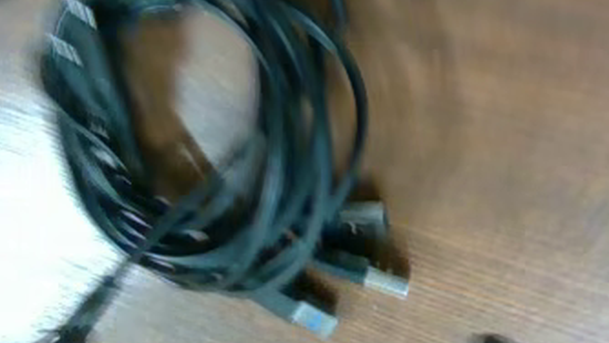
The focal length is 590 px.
### Quick one: depth of point (157, 318)?
0.226 metres.

### Quick one: depth of point (316, 274)?
0.195 metres.

### Quick one: depth of point (287, 79)?
0.169 metres.

### Quick one: depth of point (374, 318)?
0.193 metres.

### Quick one: depth of point (150, 203)?
0.199 metres.

